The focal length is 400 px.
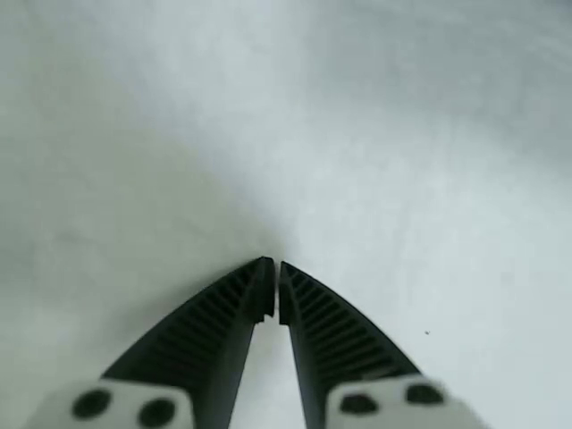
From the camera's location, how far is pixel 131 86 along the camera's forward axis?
0.367 ft

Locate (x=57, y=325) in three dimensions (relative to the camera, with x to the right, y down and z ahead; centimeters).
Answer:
(-6.4, 3.4, 11.7)

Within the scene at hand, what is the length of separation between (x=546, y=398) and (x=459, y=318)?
1.79 inches

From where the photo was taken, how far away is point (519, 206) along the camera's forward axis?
12.6 centimetres

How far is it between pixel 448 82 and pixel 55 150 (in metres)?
0.112

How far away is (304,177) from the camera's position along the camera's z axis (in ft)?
0.398

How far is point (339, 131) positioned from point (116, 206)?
6.8cm

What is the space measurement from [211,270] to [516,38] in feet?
0.369

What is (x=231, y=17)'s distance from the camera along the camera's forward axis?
10.9 centimetres

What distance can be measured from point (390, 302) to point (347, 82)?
69mm

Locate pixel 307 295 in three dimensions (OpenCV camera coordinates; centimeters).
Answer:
(0.7, 2.3, 11.0)

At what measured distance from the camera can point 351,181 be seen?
12.3 centimetres

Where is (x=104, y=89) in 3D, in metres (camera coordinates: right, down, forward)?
(-0.048, -0.032, 0.111)

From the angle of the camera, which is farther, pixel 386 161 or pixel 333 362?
pixel 386 161

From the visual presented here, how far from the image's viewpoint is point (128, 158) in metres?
0.115

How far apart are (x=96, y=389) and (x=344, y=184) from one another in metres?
0.082

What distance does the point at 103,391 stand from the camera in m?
0.074

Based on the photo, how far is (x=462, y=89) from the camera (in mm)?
119

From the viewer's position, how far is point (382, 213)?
0.125 metres

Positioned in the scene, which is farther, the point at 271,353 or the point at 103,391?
the point at 271,353

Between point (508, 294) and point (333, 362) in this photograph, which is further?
point (508, 294)
